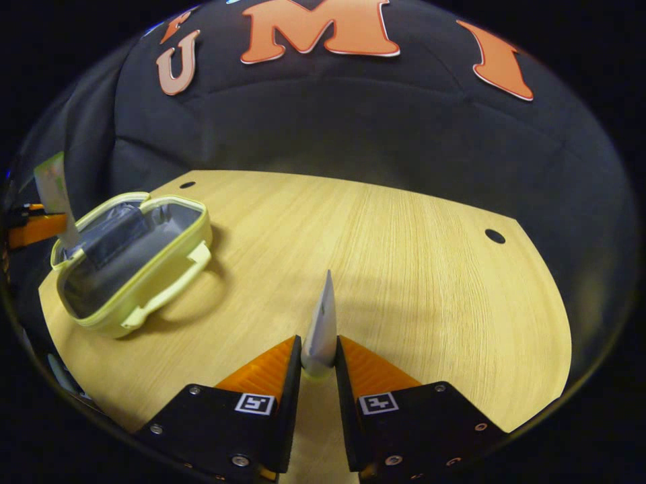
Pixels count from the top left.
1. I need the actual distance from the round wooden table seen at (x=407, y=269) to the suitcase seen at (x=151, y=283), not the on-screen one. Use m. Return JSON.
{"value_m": 0.341}
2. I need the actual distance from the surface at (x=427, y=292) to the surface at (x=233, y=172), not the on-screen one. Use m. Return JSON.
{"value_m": 0.648}
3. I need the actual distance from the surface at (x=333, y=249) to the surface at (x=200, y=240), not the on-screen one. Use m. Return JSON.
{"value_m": 0.201}
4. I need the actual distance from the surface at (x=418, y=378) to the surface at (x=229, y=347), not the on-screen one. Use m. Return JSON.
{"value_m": 0.207}
